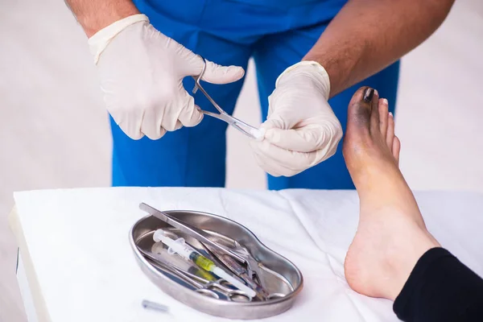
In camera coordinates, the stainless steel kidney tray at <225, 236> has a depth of 1195mm.
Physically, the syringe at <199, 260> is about 140mm in length.
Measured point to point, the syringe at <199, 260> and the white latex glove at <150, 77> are 237mm apart.
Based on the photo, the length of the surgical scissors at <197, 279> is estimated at 139mm.
